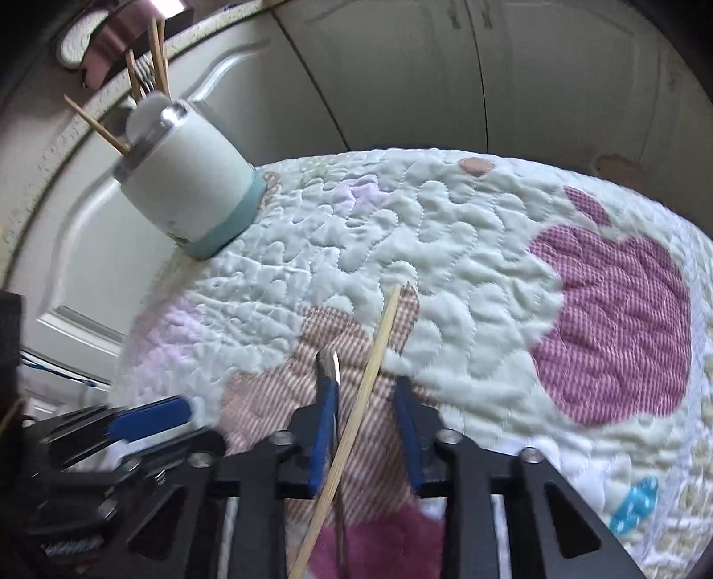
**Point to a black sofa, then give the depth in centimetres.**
There isn't a black sofa in this view.

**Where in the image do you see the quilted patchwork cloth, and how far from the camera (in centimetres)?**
(445, 267), 14 cm

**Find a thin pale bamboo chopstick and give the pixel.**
(378, 347)

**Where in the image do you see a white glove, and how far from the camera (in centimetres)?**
I can't answer that: there isn't a white glove in the photo.

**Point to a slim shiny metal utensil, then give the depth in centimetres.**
(329, 360), 14 cm

